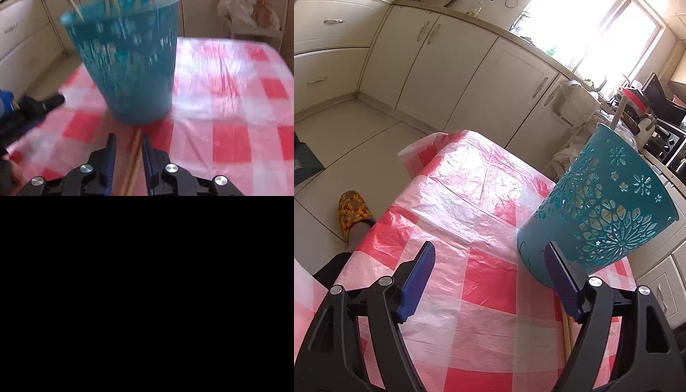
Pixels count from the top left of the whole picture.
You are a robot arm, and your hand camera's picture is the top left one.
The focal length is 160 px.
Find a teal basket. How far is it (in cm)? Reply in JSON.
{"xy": [128, 54], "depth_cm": 13.8}
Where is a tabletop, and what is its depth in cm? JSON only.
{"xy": [245, 107], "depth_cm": 20.0}
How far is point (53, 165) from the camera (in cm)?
19.9
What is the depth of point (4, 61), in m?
0.870
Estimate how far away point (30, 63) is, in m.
1.103
